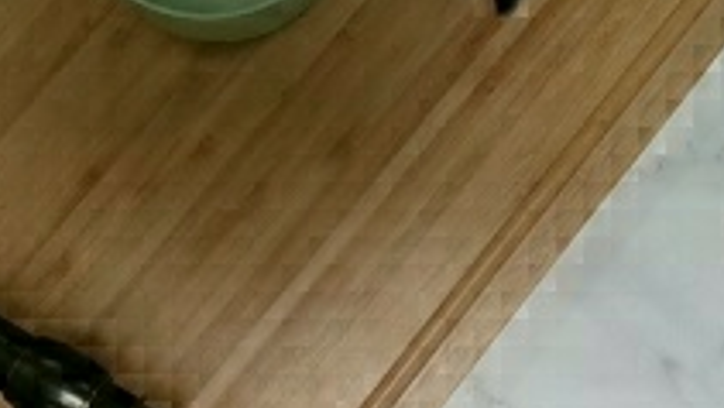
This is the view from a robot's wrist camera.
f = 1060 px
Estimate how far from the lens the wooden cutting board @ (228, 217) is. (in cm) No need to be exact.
Approximately 43 centimeters.

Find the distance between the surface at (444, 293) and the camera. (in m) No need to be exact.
Estimated at 0.43 meters.

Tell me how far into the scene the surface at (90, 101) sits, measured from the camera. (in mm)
Roughly 435 millimeters.

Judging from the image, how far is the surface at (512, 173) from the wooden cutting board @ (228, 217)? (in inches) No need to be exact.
Roughly 5 inches in a straight line.

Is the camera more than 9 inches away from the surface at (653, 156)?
Yep.

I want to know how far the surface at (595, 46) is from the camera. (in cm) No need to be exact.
It's roughly 44 centimeters from the lens.

